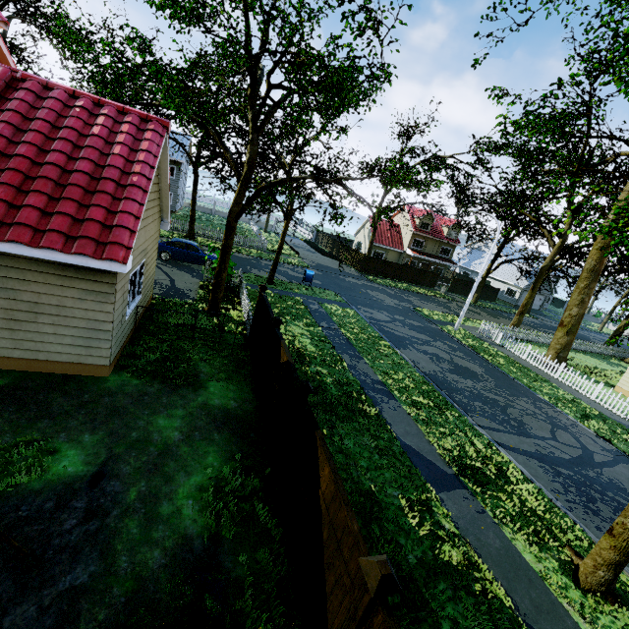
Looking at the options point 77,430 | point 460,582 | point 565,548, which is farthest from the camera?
point 565,548

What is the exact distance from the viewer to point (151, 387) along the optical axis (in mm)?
8297

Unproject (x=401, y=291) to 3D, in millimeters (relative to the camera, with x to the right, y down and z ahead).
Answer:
(9438, -2506, 34125)

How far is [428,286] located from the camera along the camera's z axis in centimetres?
4203

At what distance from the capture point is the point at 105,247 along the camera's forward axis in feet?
22.6

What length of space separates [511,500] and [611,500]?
428cm

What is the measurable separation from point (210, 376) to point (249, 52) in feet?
35.9

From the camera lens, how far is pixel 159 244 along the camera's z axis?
19938 millimetres

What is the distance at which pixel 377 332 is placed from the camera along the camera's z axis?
61.2 feet

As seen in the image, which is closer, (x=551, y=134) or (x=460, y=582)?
(x=460, y=582)

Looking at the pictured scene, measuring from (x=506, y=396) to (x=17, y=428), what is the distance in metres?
17.5

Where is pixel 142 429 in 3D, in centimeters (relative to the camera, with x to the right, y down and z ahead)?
(-378, 254, 693)

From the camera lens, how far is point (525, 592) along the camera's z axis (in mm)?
6047

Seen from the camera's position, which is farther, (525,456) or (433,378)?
(433,378)

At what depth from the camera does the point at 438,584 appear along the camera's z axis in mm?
5676

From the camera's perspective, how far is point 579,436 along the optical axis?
1317cm

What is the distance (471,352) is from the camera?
20250 mm

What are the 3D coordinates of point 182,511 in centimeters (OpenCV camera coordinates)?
(-230, 343, 547)

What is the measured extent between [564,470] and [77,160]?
16867 mm

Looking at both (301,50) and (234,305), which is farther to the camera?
(234,305)

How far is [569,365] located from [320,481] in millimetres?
26713

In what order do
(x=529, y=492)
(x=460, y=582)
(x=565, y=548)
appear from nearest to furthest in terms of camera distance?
(x=460, y=582), (x=565, y=548), (x=529, y=492)

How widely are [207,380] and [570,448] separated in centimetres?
1358
